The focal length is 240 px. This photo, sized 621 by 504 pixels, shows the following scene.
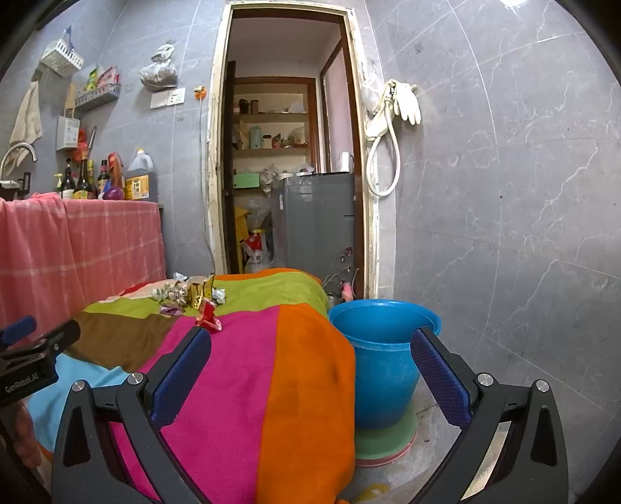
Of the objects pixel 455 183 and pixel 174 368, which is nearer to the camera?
pixel 174 368

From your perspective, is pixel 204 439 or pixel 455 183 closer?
pixel 204 439

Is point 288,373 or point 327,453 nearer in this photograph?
point 327,453

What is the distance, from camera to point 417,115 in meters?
0.750

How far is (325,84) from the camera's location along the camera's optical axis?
182.3 centimetres

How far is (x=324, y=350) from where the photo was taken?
0.297 m

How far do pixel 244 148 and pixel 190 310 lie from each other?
2.028 m

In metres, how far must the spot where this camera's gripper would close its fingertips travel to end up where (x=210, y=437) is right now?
0.149

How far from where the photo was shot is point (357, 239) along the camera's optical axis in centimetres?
124.4

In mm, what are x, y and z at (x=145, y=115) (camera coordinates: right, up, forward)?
(-732, 644, 740)

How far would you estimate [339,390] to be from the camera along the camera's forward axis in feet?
0.854

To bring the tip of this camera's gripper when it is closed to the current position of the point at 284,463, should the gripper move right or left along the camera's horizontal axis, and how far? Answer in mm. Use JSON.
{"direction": "left", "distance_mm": 21}

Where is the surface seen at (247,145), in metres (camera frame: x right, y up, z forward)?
(-0.581, 1.084, 2.043)

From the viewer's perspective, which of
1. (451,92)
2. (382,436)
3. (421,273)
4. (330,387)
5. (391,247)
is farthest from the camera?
(391,247)

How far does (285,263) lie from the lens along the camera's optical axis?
1.511m

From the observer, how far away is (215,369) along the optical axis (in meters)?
0.230

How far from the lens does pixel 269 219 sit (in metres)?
1.953

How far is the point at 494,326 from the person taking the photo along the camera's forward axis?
0.550 metres

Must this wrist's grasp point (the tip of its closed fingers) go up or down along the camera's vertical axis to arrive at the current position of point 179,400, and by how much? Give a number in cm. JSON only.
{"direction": "down", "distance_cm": 1.9}

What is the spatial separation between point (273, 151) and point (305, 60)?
3.640 ft

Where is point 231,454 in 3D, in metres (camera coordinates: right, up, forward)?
(-0.064, -0.162, 0.140)

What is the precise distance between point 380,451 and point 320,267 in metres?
1.107

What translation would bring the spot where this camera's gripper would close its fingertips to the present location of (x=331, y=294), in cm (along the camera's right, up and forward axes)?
(13.8, -17.8, 131.0)

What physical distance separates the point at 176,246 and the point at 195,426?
89.8 cm

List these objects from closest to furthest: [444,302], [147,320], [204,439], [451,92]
[204,439]
[147,320]
[451,92]
[444,302]

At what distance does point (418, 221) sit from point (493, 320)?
522mm

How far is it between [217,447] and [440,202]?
93.0 cm
